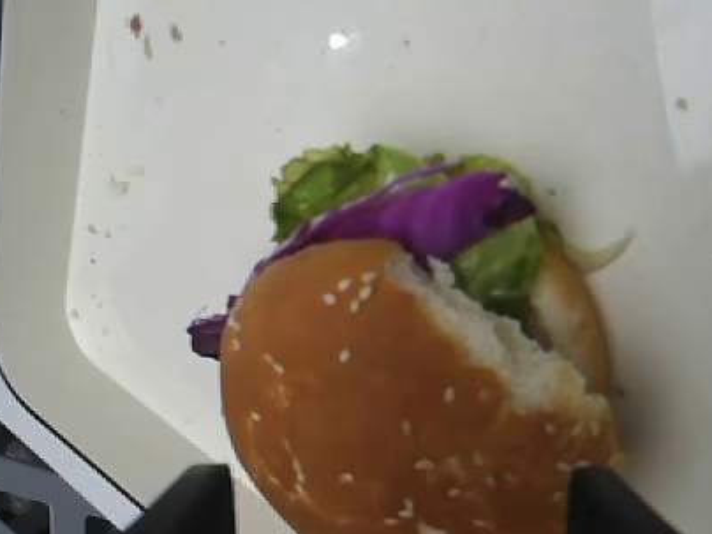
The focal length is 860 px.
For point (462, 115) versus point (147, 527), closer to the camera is point (147, 527).
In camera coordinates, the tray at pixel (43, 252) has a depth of 29.1 cm.
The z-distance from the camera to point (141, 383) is 29.6 cm.
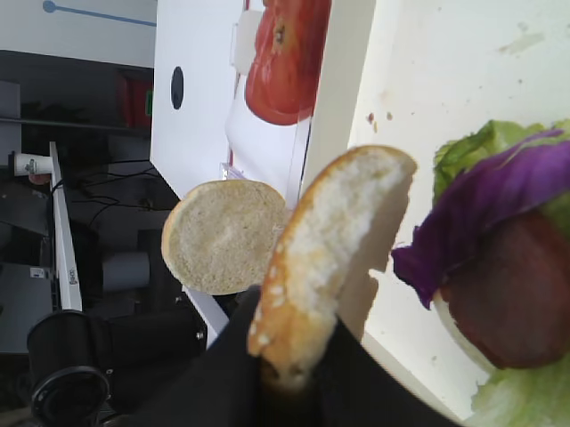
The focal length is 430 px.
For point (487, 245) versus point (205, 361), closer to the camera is point (205, 361).
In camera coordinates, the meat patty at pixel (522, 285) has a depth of 13.9 cm.
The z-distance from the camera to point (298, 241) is 8.2 cm.
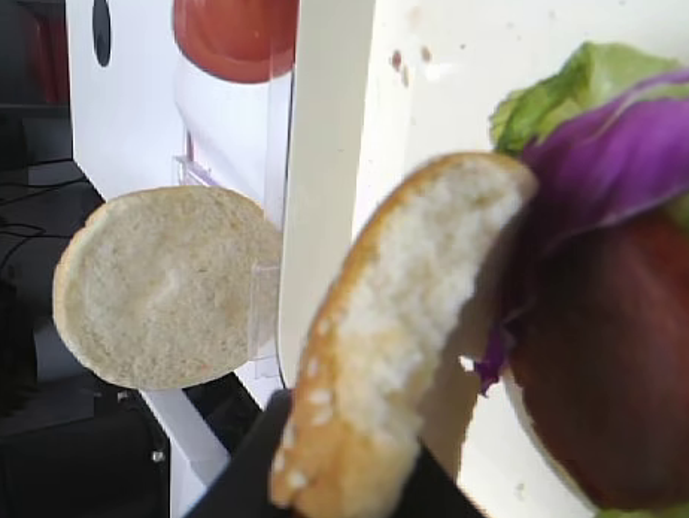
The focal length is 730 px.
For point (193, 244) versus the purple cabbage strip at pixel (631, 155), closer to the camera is the purple cabbage strip at pixel (631, 155).
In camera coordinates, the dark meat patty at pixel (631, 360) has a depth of 12.4 cm.
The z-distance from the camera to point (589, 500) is 15.2 cm.
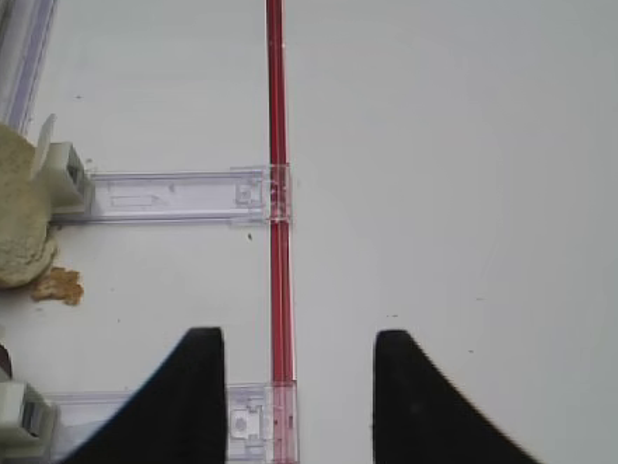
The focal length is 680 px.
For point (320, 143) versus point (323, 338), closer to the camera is point (323, 338).
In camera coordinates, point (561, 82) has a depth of 46.5 cm.
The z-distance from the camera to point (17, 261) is 35.6 cm.
